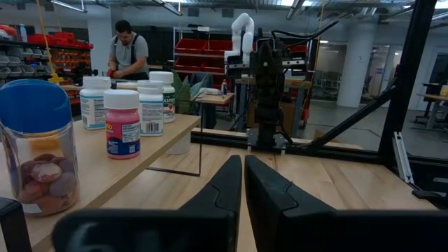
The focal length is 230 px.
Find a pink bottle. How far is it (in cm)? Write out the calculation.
Position in the image: (120, 99)
Edges: (120, 90), (124, 158)
Size in pixels = √((124 - 120)² + (158 - 90)²) = 68 px
Real size ≈ 7.9 cm
Depth = focal length · real size / size in pixels = 230 · 7.9 / 68 = 26.7 cm
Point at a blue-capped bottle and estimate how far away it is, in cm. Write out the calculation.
Position in the image: (36, 123)
Edges: (31, 80), (46, 214)
Size in pixels = √((46 - 31)² + (214 - 80)²) = 135 px
Real size ≈ 9.5 cm
Depth = focal length · real size / size in pixels = 230 · 9.5 / 135 = 16.2 cm
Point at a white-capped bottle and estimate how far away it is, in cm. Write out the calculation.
Position in the image: (150, 88)
Edges: (149, 80), (152, 136)
Size in pixels = √((152 - 149)² + (136 - 80)²) = 56 px
Real size ≈ 8.5 cm
Depth = focal length · real size / size in pixels = 230 · 8.5 / 56 = 34.9 cm
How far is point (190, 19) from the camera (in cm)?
464.9
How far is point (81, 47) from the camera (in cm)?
371.9
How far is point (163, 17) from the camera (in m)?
4.669
